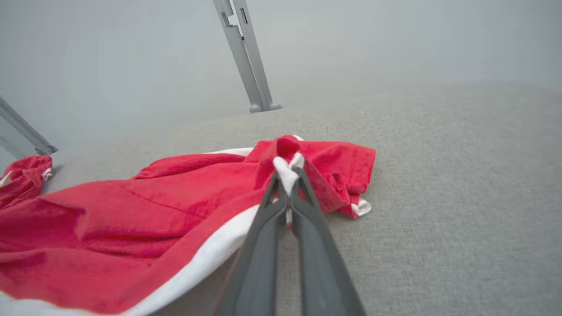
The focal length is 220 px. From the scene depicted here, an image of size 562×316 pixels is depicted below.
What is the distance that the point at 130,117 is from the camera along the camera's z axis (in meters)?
0.805

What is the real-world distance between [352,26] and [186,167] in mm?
530

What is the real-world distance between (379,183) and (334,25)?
481 mm

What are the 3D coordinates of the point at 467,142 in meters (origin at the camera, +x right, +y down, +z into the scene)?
(0.208, -0.017, 0.236)

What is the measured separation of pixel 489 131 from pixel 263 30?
52.3 centimetres

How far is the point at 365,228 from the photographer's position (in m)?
0.186

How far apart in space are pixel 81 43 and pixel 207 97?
1.323ft

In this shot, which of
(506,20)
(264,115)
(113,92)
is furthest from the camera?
(113,92)

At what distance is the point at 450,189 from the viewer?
19.7 centimetres

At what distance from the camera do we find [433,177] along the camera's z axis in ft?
0.686

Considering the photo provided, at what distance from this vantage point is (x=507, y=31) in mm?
496

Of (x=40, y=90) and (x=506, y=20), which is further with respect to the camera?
(x=40, y=90)

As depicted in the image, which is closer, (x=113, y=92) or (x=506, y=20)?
(x=506, y=20)

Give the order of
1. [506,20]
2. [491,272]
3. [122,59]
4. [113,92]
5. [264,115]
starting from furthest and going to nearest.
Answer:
[113,92]
[122,59]
[506,20]
[264,115]
[491,272]

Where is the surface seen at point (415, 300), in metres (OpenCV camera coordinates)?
(0.092, 0.098, 0.144)

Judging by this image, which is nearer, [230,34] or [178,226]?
[178,226]

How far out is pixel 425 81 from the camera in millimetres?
601

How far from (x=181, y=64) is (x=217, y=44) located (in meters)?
0.138

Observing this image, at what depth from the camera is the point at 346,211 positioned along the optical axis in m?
0.196

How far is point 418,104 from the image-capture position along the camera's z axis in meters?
0.310

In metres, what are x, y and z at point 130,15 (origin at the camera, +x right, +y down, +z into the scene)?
(-0.408, -0.387, 0.569)

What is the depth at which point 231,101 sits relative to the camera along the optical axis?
2.354 ft

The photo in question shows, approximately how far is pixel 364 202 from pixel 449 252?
7.1 cm
